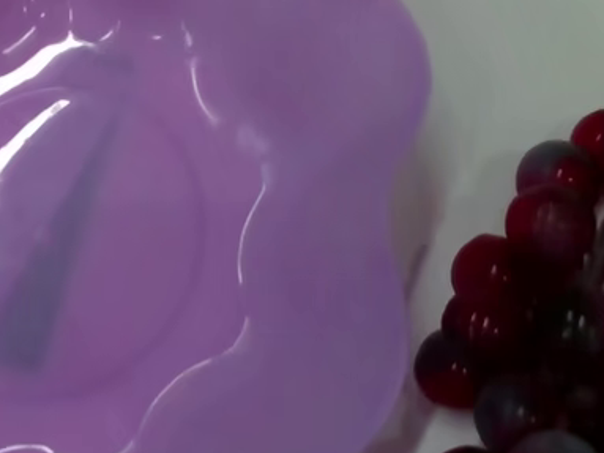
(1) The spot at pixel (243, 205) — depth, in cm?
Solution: Looks like 28.1 cm.
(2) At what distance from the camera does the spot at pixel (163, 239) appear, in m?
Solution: Close to 0.283 m.
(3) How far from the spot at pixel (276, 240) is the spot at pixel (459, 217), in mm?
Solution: Roughly 55 mm.
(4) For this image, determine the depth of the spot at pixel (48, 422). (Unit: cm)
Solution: About 27.5 cm from the camera.
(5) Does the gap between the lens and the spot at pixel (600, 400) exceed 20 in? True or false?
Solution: false
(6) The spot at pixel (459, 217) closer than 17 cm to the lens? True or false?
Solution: false
